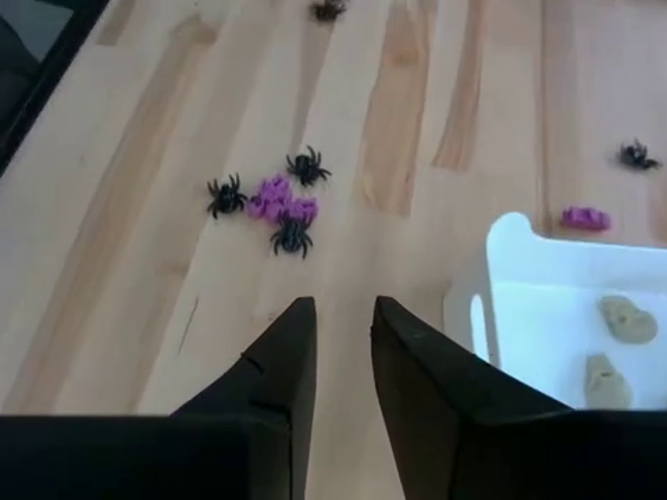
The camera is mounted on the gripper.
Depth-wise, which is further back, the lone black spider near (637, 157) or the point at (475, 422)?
the lone black spider near (637, 157)
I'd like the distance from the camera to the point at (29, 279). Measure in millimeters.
262 millimeters
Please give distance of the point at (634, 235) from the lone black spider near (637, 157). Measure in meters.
0.071 meters
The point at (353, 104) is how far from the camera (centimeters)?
35.3 centimeters
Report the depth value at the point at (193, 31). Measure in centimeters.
36.3 centimeters
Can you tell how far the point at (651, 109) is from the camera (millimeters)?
395 millimeters
